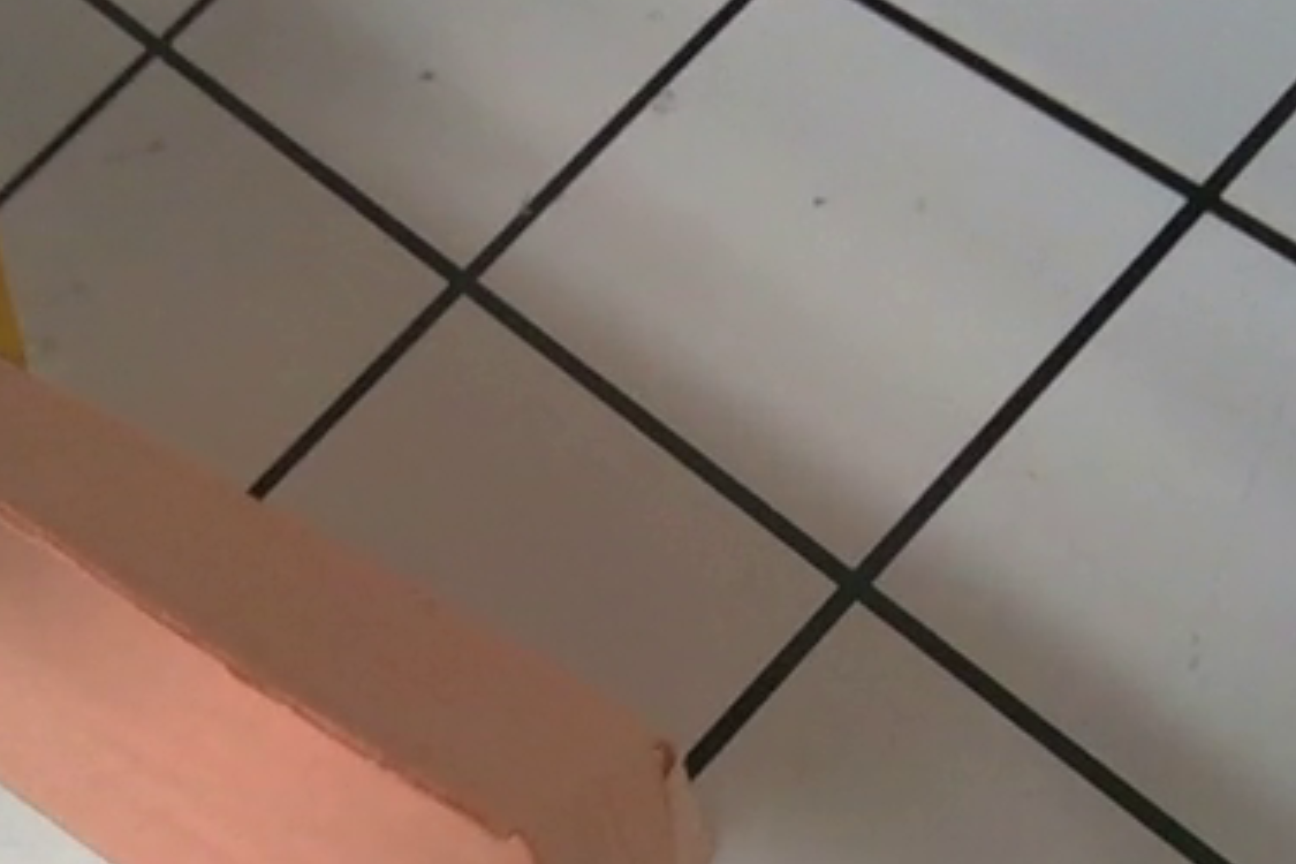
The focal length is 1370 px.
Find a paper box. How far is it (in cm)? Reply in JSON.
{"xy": [184, 703], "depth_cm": 13.8}
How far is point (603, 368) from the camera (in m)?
0.27
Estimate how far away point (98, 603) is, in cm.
14.1
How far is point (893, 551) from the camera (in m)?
0.24
